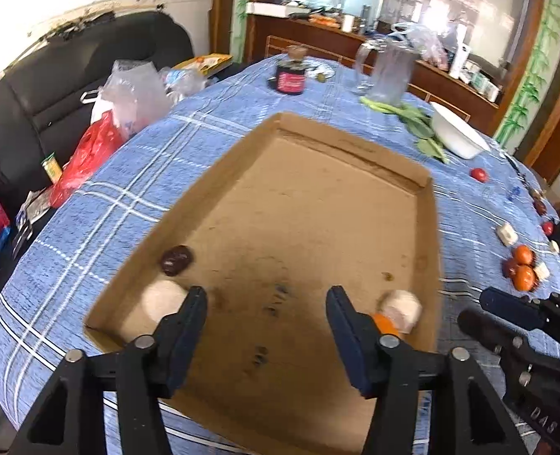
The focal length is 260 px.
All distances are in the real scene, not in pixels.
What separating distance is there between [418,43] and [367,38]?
0.22 meters

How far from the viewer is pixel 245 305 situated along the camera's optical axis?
173 mm

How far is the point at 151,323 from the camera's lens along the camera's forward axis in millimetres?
152

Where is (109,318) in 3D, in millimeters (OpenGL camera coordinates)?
(-110, -60, -132)

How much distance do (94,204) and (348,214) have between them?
0.25 meters

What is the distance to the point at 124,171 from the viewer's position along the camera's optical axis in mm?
225

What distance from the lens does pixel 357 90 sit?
485mm

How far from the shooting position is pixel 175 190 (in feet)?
0.76

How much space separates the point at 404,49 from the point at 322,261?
1.430ft

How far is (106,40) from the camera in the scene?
62.6cm

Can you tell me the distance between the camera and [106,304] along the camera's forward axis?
0.419 ft

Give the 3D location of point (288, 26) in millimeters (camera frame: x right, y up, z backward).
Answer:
(49, 894, -880)

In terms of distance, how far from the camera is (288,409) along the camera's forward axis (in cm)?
13.2

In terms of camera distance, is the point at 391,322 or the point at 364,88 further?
the point at 364,88

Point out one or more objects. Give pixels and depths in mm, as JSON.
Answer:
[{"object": "dark dried date", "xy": [176, 260], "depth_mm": 170}, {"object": "shallow cardboard tray", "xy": [310, 210], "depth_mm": 240}]

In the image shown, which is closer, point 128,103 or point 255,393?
point 255,393

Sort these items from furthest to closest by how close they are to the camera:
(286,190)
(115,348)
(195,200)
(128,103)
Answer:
(128,103) → (286,190) → (195,200) → (115,348)

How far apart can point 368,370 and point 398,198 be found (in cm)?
25.0
